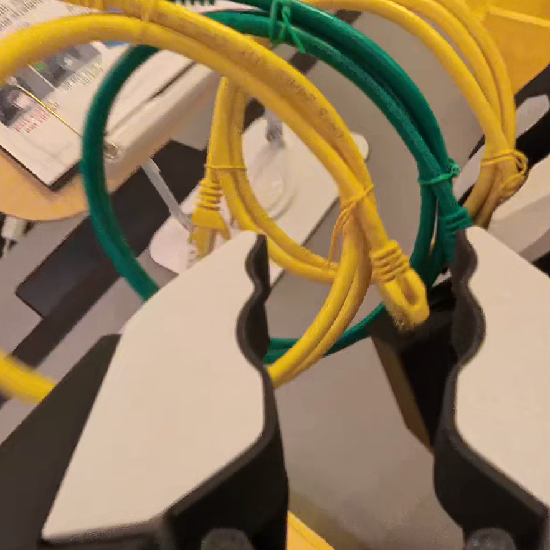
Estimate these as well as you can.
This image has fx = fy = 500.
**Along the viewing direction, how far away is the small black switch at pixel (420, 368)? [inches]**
6.6 in.

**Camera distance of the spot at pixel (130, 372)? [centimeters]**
8.8 cm.

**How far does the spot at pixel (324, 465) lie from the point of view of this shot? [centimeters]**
36.9 cm.

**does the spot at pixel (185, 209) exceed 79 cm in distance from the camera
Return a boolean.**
False

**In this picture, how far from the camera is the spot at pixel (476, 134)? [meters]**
0.476 m.

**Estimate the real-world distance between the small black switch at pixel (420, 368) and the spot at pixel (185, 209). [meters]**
0.451 m.

